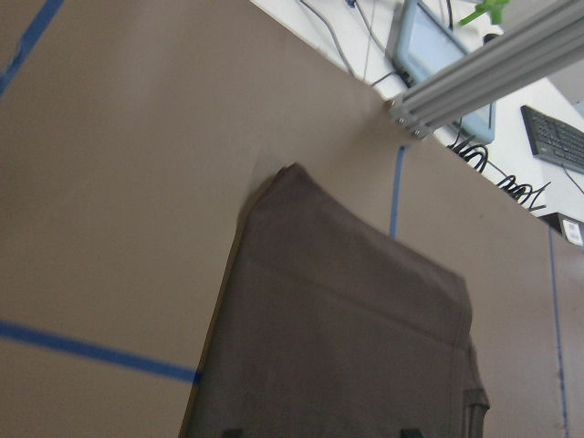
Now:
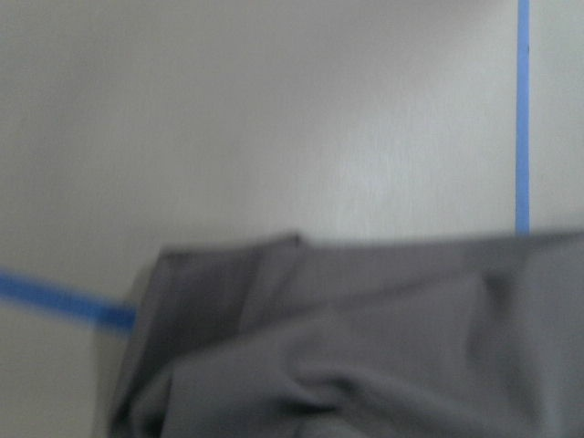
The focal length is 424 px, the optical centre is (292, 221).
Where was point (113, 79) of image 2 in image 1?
[181, 241]
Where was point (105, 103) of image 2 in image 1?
[177, 257]
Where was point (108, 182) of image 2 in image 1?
[180, 309]
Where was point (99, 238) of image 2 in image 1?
[177, 344]
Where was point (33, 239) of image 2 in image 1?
[143, 346]
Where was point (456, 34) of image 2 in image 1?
[360, 204]
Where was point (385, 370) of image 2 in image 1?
[315, 413]
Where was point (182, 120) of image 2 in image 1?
[217, 267]
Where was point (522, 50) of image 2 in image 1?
[393, 213]
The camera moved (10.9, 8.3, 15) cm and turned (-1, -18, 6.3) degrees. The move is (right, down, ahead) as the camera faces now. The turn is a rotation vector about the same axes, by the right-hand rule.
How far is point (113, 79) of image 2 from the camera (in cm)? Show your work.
Match in image 1: (181, 241)
Lens distortion: small
With the camera's turn undone = (181, 241) rotated by (1, 18, -6.3) degrees = (319, 238)
Disparity in x = 319 − 113 = 206 px
Pixels from centre = 319 − 292 = 27 px
Depth = (focal length × move right − pixels from centre × move ahead) / disparity = (424 × 10.9 − 27 × 15) / 206 = (4621.6 − 405) / 206 = 4216.6 / 206 = 20.5 cm
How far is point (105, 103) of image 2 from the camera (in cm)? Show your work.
Match in image 1: (177, 257)
Lens distortion: small
With the camera's turn undone = (177, 257) rotated by (1, 18, -6.3) degrees = (317, 253)
Disparity in x = 317 − 105 = 212 px
Pixels from centre = 317 − 292 = 25 px
Depth = (focal length × move right − pixels from centre × move ahead) / disparity = (424 × 10.9 − 25 × 15) / 212 = (4621.6 − 375) / 212 = 4246.6 / 212 = 20.0 cm
